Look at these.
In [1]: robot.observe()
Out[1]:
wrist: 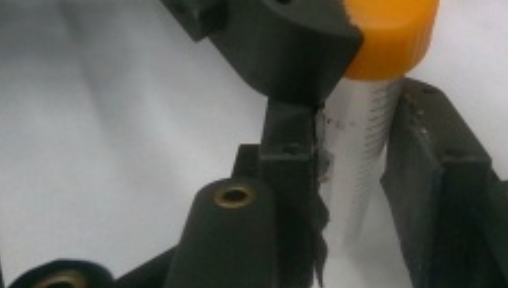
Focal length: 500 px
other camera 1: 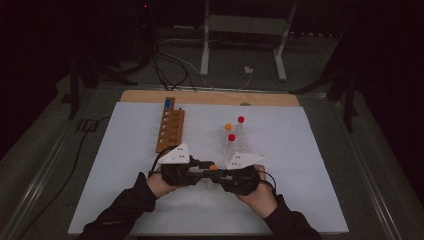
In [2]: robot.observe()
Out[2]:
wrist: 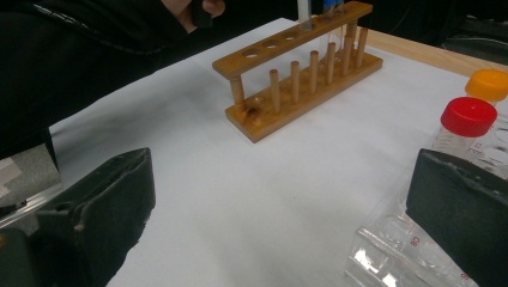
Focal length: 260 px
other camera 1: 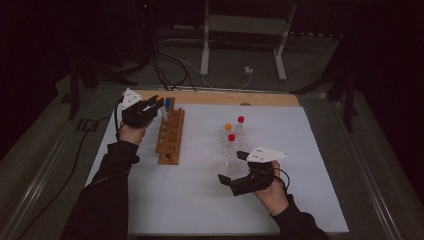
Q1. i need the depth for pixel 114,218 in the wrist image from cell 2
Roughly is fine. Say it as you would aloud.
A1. Seven centimetres

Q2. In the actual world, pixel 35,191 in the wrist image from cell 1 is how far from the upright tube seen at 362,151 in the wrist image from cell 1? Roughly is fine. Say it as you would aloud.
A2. Nineteen centimetres

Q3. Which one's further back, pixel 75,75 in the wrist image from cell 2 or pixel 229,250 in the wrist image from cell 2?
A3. Pixel 75,75 in the wrist image from cell 2

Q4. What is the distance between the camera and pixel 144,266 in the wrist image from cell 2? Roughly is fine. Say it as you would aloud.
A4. Twenty-three centimetres

